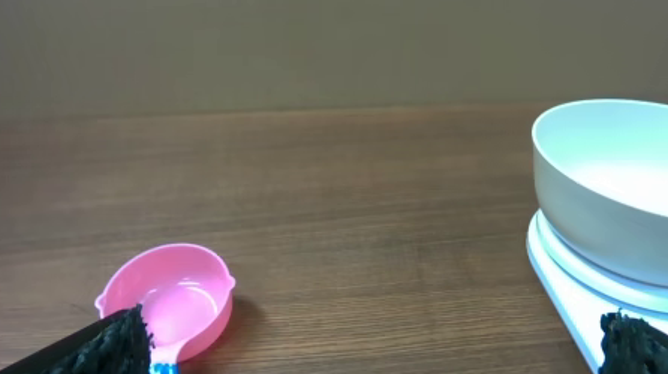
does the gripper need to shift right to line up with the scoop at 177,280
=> No
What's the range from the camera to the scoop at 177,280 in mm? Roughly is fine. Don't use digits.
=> Three hundred twenty-three millimetres
